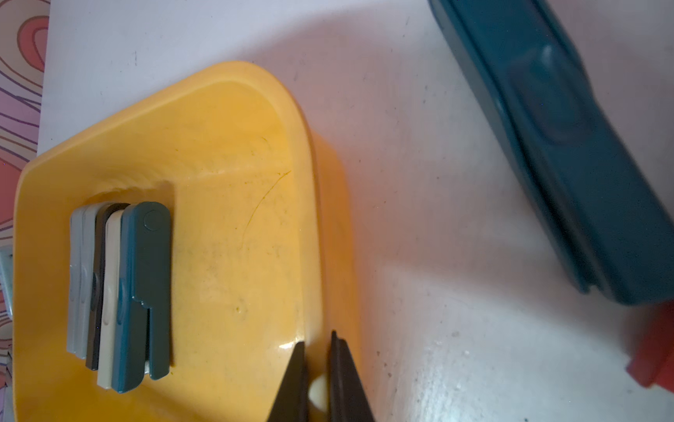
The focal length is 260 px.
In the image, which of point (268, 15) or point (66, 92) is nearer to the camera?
point (268, 15)

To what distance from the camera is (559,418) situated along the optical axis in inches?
4.43

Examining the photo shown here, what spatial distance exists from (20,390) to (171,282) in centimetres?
17.5

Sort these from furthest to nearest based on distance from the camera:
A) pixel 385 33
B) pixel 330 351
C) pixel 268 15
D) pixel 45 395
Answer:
pixel 45 395 → pixel 268 15 → pixel 385 33 → pixel 330 351

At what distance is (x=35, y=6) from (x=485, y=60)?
716 millimetres

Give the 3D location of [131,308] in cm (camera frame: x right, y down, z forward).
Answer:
(-16.5, 7.3, 20.5)

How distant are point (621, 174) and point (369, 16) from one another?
0.449ft

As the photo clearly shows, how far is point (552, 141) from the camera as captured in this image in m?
0.092

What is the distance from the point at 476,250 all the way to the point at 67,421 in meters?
0.356

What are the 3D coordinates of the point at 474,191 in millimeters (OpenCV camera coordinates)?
(66, -9, 128)

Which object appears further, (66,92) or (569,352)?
(66,92)

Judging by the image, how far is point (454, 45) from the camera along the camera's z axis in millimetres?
117

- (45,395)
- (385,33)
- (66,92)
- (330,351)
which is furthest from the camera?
(66,92)

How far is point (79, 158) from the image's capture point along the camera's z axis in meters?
0.204

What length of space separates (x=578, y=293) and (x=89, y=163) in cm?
33.3

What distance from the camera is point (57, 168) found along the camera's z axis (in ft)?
0.735

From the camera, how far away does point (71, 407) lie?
0.235 metres

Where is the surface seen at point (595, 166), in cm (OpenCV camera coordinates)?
(8.4, -1.4, 8.8)

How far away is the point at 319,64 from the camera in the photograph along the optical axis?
0.549 ft

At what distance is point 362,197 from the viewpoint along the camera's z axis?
0.153m

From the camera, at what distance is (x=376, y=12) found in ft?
0.495

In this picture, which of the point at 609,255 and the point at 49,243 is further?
the point at 49,243

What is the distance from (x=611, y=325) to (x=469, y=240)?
0.184 ft
